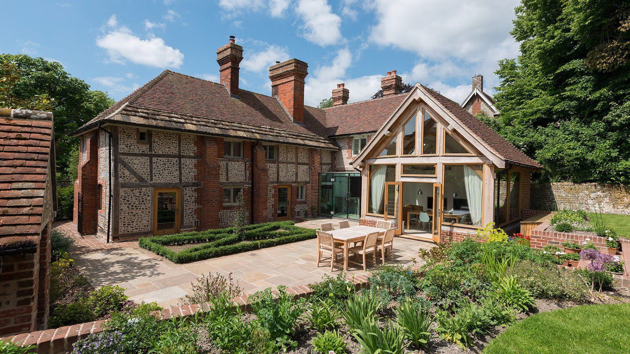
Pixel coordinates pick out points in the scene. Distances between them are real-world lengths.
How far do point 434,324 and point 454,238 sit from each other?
740 centimetres

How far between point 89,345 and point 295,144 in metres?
14.9

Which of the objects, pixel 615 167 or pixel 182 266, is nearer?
pixel 182 266

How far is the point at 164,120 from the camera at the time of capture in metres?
13.0

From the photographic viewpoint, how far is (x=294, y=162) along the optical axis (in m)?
18.4

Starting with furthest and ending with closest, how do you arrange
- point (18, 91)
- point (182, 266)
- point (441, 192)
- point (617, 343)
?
point (18, 91)
point (441, 192)
point (182, 266)
point (617, 343)

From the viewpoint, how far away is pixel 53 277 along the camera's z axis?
19.5 feet

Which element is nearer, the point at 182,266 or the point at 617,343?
the point at 617,343

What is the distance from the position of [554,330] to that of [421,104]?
9171 millimetres

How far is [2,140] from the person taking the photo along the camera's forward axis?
4008mm

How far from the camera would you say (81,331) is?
3.54m

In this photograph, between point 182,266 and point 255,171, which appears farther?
point 255,171

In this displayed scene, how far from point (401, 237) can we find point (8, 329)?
38.5 feet

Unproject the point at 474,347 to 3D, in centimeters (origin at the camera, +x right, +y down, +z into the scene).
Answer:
(214, 229, 408)

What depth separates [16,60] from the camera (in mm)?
22781

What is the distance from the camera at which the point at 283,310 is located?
398cm

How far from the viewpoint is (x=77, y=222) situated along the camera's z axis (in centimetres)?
1445

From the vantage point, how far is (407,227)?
13.9 metres

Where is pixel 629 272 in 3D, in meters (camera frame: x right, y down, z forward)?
(6.94, 2.10, 6.72)

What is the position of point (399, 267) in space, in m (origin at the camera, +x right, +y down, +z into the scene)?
(1.74, 1.87, 6.26)

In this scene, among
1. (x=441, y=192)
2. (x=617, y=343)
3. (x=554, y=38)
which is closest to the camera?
(x=617, y=343)

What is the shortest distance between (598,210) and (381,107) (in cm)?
1301

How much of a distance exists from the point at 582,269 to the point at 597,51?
1485 centimetres
